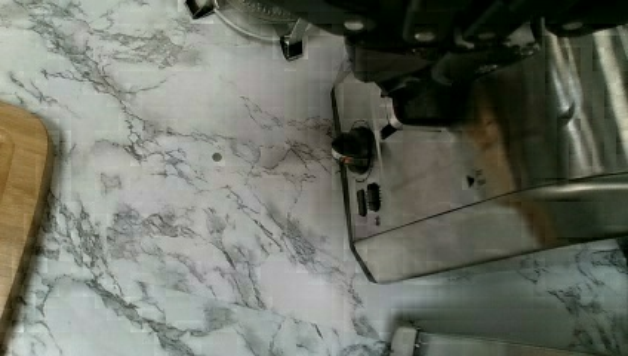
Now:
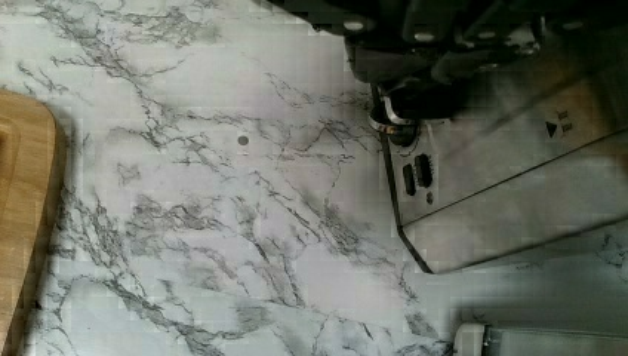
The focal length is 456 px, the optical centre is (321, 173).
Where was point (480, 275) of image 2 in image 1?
[418, 285]
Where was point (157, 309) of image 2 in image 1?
[133, 307]
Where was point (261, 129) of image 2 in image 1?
[234, 148]
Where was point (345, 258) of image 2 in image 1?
[303, 267]
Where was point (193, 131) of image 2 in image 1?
[171, 146]
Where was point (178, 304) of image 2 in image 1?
[152, 304]
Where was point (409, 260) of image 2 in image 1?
[358, 271]
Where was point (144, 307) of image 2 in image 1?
[121, 305]
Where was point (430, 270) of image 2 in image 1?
[374, 280]
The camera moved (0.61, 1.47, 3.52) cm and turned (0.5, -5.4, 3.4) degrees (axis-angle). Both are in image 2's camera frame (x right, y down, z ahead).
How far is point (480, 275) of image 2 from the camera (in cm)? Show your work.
Match in image 1: (418, 285)
Lens distortion: small
Without the rotation = (418, 285) rotated by (-0.5, 5.4, -3.4) degrees = (471, 285)
Disparity in y = 285 - 275 = 10 px
Pixels from centre = 285 - 173 = 112 px
Depth = (focal length · move down - pixels from centre · move ahead) / disparity = (456 · 1.47 - 112 · 3.52) / 10 = (670.32 - 394.24) / 10 = 276.08 / 10 = 27.6 cm
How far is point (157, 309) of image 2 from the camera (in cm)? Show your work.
Match in image 1: (133, 307)
Lens distortion: small
Without the rotation = (133, 307) rotated by (-0.5, 5.4, -3.4) degrees = (189, 316)
Disparity in x = 189 - 157 = 32 px
Pixels from centre = 189 - 321 = -132 px
Depth = (focal length · move right - pixels from centre · move ahead) / disparity = (456 · 0.61 - (-132) · 3.52) / 32 = (278.16 - (-464.64)) / 32 = 742.8 / 32 = 23.2 cm
